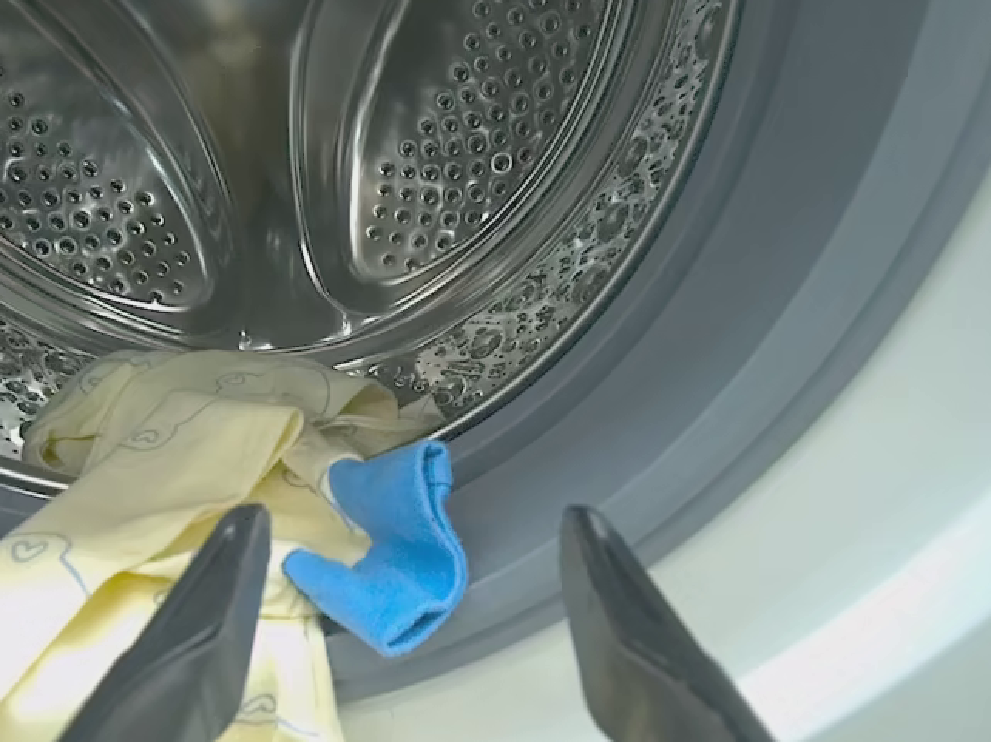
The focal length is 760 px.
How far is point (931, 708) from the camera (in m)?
0.213
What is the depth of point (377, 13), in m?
0.434
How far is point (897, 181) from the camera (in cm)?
13.7
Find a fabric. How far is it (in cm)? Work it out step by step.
Position in the image: (389, 594)
Edge pixels: (348, 630), (440, 443)
Size in pixels = √((440 − 348)² + (630 − 443)²) = 208 px
Real size ≈ 5.1 cm
Distance = focal length × real size / size in pixels = 760 × 5.1 / 208 = 18.6 cm
